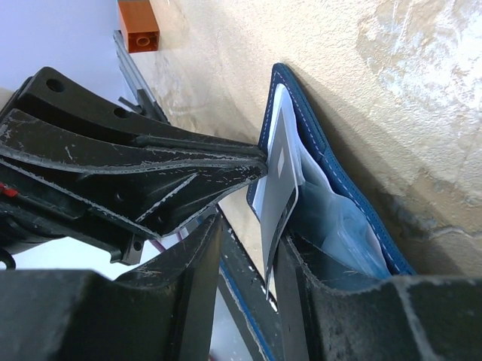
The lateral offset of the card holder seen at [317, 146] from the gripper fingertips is 29 mm right.
